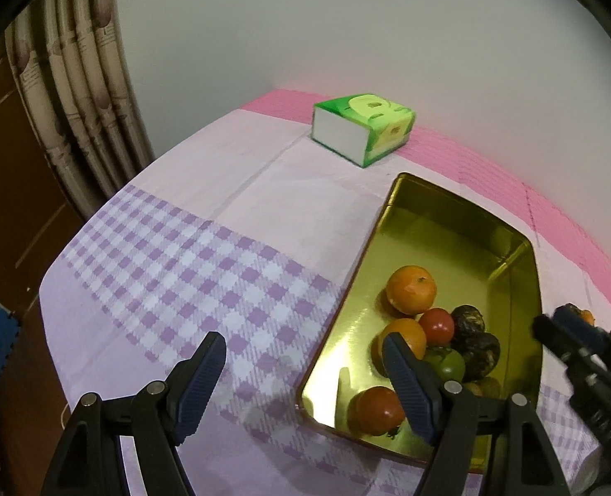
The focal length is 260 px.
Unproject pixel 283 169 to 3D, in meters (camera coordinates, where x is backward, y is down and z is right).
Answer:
(-0.304, -0.097, -0.027)

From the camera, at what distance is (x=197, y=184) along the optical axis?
11.19 inches

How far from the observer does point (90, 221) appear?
0.805 feet

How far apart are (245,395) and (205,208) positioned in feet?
0.627

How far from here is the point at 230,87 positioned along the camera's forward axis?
1.817ft

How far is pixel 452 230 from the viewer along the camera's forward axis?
0.256 m

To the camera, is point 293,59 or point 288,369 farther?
point 293,59

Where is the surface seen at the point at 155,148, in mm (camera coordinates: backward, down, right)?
(-903, -444, -641)

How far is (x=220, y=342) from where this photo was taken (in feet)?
0.331

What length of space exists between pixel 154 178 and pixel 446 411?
371 mm

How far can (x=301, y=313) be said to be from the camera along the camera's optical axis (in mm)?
195

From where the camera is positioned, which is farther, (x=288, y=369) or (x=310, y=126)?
(x=310, y=126)

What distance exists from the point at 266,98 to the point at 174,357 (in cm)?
49.3

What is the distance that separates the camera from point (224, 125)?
384mm

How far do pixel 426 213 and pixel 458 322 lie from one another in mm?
130

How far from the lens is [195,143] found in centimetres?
34.6

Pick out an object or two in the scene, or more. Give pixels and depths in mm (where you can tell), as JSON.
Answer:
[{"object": "green tomato", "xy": [448, 364], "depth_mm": 141}, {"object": "green tissue box", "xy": [363, 127], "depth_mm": 282}, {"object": "curtain", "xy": [77, 98]}, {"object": "gold metal tray", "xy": [450, 232], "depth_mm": 257}]
